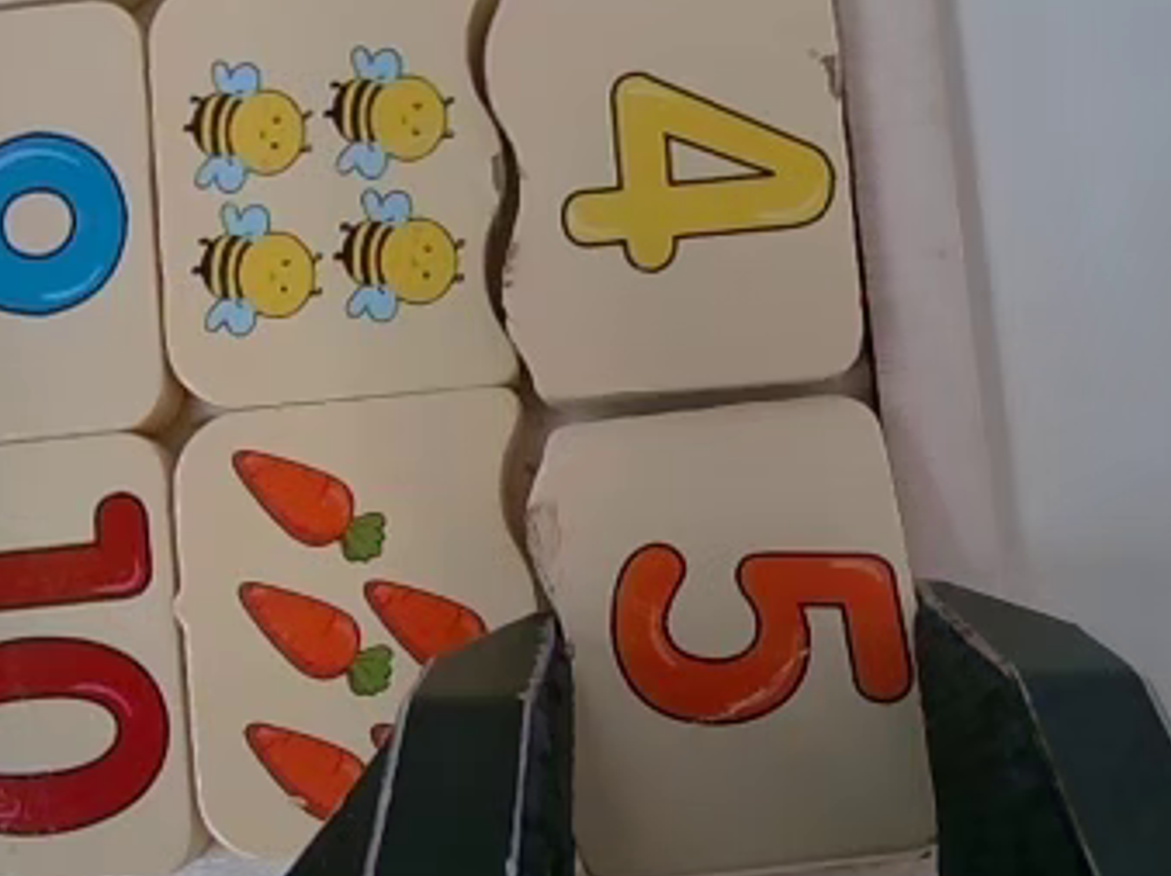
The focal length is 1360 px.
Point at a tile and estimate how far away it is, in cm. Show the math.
Location: (722, 569)
Edge pixels: (703, 413), (756, 867)
Size in the image = sqrt((756 - 703)**2 + (867 - 413)**2) = 457 px
Physical size ~ 3.4 cm
Depth = focal length * physical size / size in the image = 1360 * 3.4 / 457 = 10.1 cm
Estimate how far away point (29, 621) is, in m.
0.107
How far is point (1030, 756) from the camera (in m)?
0.075
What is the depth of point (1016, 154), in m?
0.108
